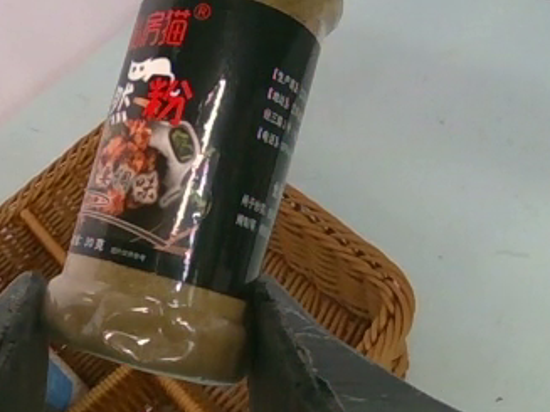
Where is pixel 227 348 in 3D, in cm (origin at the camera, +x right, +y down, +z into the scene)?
(-0.8, 2.4, 12.1)

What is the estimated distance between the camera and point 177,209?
11.8cm

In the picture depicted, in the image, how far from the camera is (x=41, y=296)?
122mm

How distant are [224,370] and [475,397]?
306 millimetres

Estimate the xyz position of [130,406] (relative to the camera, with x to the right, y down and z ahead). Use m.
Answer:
(-0.084, 0.115, 0.408)

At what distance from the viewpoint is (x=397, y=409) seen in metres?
0.082

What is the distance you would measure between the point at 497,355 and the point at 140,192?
1.089 ft

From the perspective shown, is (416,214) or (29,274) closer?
(29,274)

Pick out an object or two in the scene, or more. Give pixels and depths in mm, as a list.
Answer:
- spice jar [182, 185]: 119 mm

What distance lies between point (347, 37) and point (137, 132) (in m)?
0.521

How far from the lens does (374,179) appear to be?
513 millimetres

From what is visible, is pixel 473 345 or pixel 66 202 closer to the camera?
pixel 473 345

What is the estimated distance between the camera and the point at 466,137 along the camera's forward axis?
516 mm

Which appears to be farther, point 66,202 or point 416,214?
point 66,202

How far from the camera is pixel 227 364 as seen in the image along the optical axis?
0.121m

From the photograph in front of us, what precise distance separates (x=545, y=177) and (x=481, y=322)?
110mm

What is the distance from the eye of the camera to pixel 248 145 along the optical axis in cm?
12.4

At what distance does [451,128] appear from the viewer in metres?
0.524
